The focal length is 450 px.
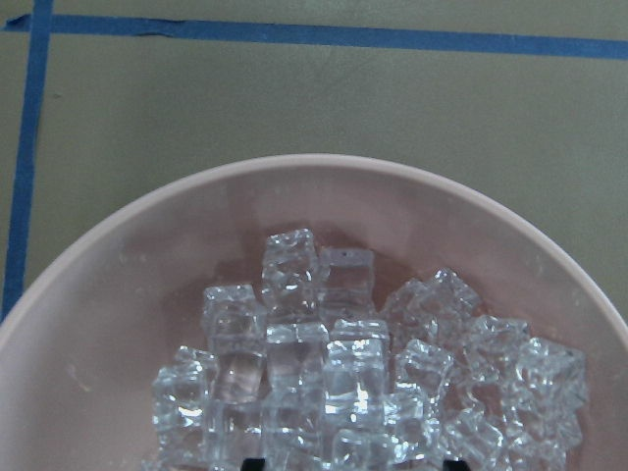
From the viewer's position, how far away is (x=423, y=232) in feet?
0.513

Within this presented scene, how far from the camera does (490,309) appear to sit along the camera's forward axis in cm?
17.1

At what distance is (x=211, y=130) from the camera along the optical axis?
22.9cm

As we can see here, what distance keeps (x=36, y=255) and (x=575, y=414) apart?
0.787 feet

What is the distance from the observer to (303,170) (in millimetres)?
132

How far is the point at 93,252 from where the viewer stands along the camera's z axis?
128mm

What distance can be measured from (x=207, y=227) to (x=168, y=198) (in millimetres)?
25

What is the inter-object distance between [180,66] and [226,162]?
0.055 metres

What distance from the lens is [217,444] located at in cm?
17.9

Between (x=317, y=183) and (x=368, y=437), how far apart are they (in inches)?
3.52

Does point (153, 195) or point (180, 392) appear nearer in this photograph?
point (153, 195)

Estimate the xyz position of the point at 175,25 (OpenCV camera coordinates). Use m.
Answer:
(-0.072, -0.107, 0.232)

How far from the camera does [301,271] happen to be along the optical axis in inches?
7.21

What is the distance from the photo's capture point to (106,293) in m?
0.146

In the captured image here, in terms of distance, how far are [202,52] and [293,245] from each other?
4.76 inches

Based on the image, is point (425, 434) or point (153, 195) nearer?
point (153, 195)

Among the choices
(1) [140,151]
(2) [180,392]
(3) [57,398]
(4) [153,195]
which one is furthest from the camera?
(1) [140,151]

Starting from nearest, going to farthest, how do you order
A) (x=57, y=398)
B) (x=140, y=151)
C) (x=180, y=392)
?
(x=57, y=398) < (x=180, y=392) < (x=140, y=151)

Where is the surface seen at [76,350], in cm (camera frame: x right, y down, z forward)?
(-7.9, 3.8, 14.9)

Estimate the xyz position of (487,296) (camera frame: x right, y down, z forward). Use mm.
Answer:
(64, 23, 168)

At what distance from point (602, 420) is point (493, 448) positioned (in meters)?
0.039

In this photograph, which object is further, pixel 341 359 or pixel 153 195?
pixel 341 359

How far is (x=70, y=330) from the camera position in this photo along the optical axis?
142mm
